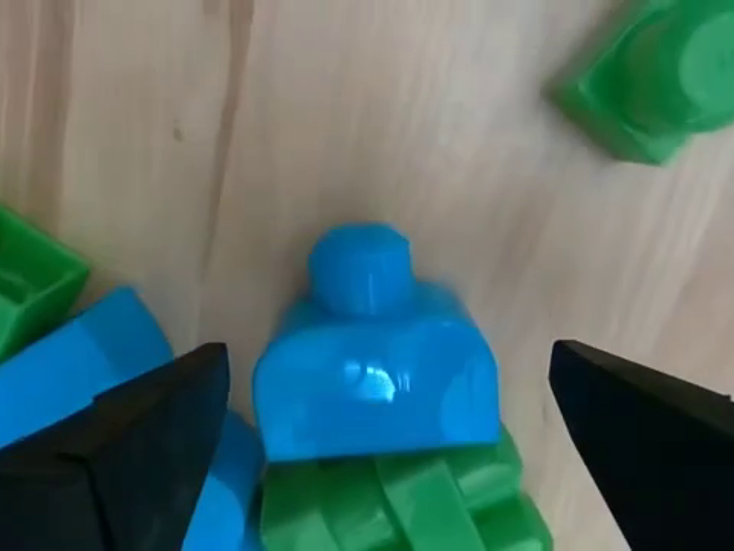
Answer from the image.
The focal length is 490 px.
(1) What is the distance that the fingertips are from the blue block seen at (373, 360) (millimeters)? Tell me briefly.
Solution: The distance separating the blue block seen at (373, 360) from the fingertips is 5 mm.
